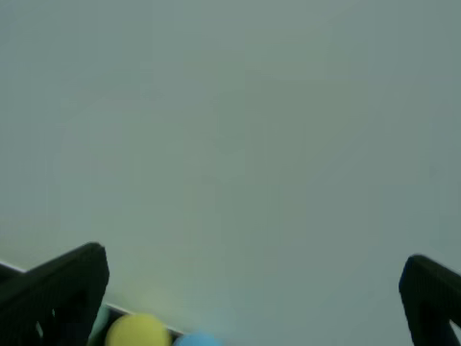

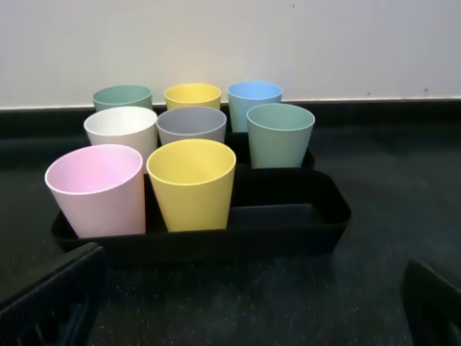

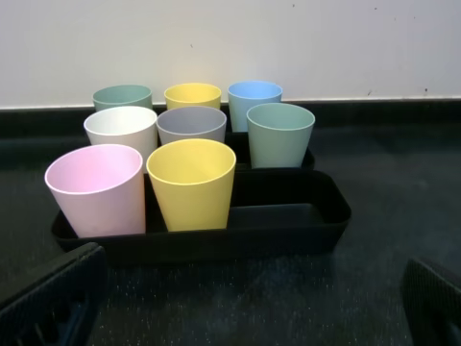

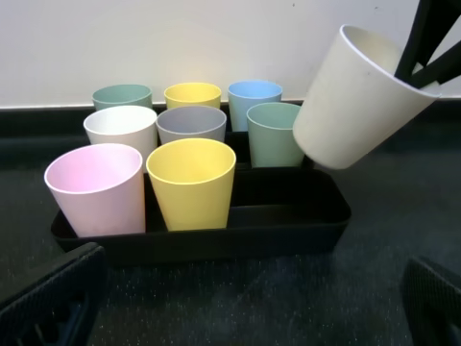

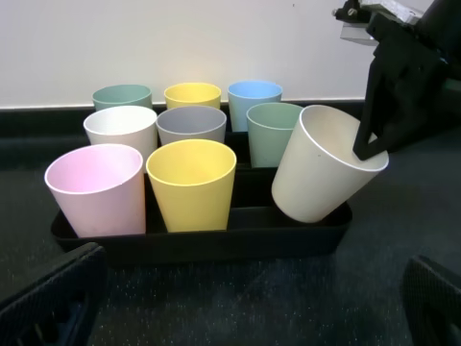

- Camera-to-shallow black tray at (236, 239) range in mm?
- Approximately 263 millimeters.
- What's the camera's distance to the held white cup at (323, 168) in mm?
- It's 227 millimeters away.
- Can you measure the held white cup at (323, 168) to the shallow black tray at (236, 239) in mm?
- The distance is about 94 millimeters.
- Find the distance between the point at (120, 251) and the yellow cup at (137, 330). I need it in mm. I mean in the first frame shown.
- Close to 107 millimeters.
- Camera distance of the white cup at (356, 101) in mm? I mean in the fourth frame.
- The camera is 186 millimeters from the white cup at (356, 101).
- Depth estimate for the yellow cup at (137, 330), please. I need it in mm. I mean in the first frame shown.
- That's 410 millimeters.
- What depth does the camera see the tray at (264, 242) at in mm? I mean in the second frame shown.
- Depth: 268 millimeters.
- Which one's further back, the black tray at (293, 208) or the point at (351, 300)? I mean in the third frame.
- The black tray at (293, 208), by depth.
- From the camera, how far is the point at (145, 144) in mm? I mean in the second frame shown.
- Looks like 335 millimeters.
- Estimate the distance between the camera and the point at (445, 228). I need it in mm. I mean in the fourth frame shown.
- Its depth is about 316 millimeters.
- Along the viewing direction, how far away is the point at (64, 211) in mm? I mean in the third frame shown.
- About 247 millimeters from the camera.
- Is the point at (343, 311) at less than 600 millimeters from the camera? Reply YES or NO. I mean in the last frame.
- YES
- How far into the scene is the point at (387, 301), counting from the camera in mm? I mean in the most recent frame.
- Close to 247 millimeters.
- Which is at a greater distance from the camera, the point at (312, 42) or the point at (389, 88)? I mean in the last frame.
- The point at (312, 42) is further.
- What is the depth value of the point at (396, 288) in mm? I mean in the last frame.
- It's 257 millimeters away.
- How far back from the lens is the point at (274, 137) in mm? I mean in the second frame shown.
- 316 millimeters from the camera.
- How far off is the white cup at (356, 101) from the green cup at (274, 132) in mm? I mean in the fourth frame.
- Straight line: 129 millimeters.
